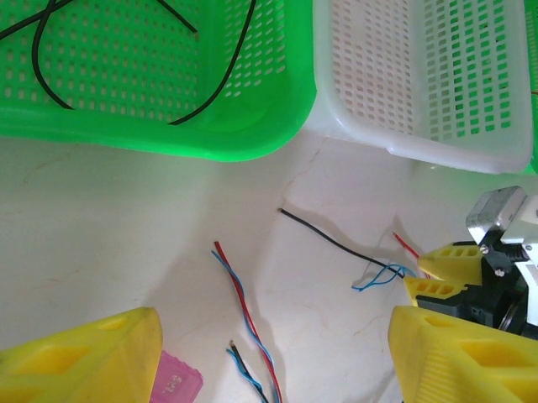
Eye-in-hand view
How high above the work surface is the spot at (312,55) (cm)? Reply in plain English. It's 10.2 centimeters up.
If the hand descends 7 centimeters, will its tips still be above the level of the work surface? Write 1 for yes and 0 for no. 1
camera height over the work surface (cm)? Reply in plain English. The camera is at 25.4 centimeters.
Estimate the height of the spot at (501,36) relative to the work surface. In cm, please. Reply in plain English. Its height is 9.0 centimeters.
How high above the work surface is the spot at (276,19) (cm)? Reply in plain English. Its height is 7.7 centimeters.
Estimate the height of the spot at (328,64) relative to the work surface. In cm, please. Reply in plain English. Its height is 10.5 centimeters.
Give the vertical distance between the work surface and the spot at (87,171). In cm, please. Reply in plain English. It's 0.0 centimeters up.
